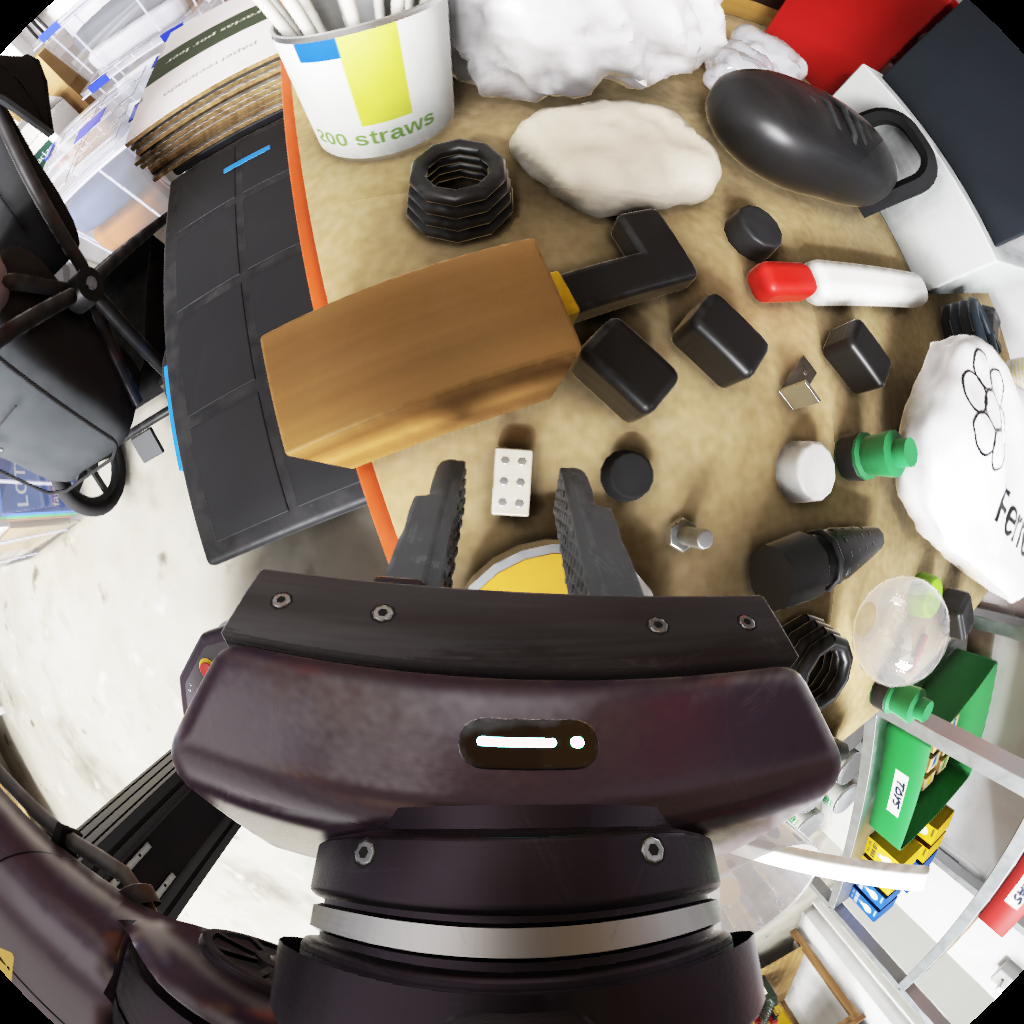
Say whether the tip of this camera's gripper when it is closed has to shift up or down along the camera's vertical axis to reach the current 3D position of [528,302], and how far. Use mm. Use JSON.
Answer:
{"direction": "up", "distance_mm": 62}

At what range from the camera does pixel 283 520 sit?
52.8 centimetres

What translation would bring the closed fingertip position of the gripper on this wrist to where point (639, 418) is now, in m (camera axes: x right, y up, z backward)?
(0.063, 0.035, -0.029)

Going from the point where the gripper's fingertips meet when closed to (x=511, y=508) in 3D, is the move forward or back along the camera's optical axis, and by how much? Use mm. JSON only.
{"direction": "forward", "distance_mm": 33}

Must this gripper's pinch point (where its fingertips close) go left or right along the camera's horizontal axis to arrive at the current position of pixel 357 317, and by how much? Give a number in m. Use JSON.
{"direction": "left", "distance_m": 0.054}

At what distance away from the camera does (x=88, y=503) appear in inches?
25.94

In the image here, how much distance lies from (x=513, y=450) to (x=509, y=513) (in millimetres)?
30

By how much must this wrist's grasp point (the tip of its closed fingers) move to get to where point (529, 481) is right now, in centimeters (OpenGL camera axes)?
(0.9, 0.4, -3.3)

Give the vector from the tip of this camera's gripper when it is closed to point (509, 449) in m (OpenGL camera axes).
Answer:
(-0.001, 0.019, -0.032)

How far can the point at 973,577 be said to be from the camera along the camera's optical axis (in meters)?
0.221

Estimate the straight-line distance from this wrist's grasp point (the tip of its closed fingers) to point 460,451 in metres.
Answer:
0.053

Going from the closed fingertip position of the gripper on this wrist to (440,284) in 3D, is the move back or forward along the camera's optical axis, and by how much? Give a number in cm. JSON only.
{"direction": "back", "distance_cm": 3.5}

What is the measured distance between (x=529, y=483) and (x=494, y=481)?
1.7 cm

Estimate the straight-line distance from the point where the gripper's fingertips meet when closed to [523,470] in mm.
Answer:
34

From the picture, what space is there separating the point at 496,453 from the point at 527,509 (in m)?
0.030

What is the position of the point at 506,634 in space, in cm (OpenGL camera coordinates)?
(-0.1, -2.1, -6.9)

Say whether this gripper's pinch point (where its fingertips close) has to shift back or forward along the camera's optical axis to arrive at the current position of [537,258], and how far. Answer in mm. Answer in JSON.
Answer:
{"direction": "back", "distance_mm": 33}

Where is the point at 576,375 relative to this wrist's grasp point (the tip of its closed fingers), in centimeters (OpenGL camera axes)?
(3.3, 5.8, -3.6)

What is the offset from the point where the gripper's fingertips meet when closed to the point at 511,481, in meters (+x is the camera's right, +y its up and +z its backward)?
(0.000, 0.004, -0.032)

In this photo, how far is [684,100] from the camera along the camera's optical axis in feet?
0.669
